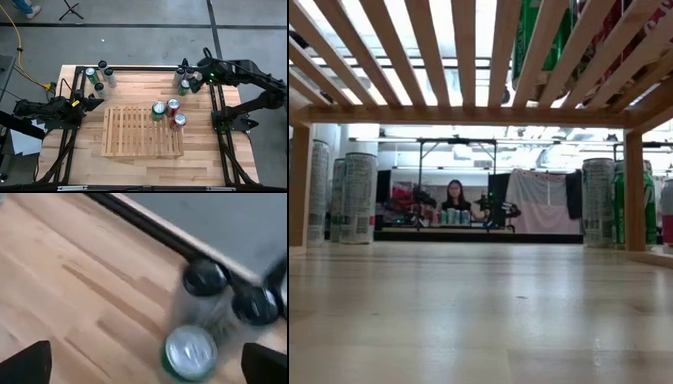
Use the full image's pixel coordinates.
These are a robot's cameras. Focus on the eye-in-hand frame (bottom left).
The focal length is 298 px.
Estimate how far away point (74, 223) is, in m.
0.539
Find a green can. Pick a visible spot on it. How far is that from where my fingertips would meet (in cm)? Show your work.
Where the fingertips would meet: at (155, 353), depth ≈ 10.9 cm
Green can: at (191, 355), depth ≈ 31.1 cm
Ahead = object depth - fingertip depth = 31.1 - 10.9 = 20.2 cm
Right of the fingertips ≈ 5.8 cm
Down from the fingertips ≈ 3.7 cm
Straight-line distance = √(ahead² + right² + down²) = √(20.2² + 5.8² + 3.7²) = 21.3 cm
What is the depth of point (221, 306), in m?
0.318
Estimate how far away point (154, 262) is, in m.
0.501
